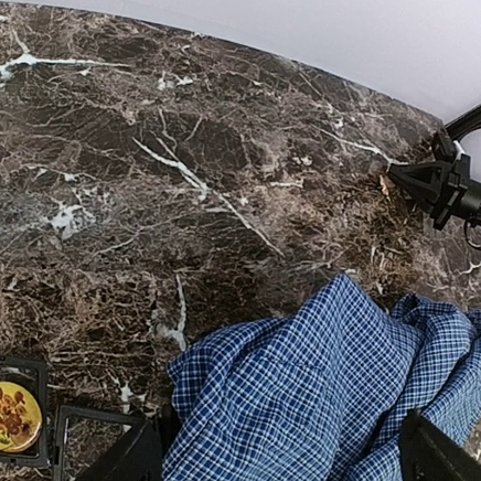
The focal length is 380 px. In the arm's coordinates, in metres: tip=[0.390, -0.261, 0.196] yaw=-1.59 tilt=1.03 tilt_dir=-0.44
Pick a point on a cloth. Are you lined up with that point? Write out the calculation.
Cloth: pixel (294, 405)
Spot straight below the gripper: (128, 426)
Gap right in the image ≈ 0.094 m
Gap up in the image ≈ 0.018 m
Image right, in the arm's axes = (cos(yaw), sin(yaw)) = (cos(-1.59), sin(-1.59)) = (-0.019, -1.000)
Image up, in the arm's axes = (-sin(yaw), cos(yaw)) = (1.000, -0.019)
Move = gap right · image right + gap up · image up = 0.094 · (-0.019, -1.000) + 0.018 · (1.000, -0.019) = (0.016, -0.094) m
Target = tip + move = (0.390, -0.261) + (0.016, -0.094) = (0.406, -0.355) m
Distance to move = √(0.016² + (-0.094)²) = 0.095 m
Lined up (within 0.02 m)? 0.095 ≥ 0.02, so no
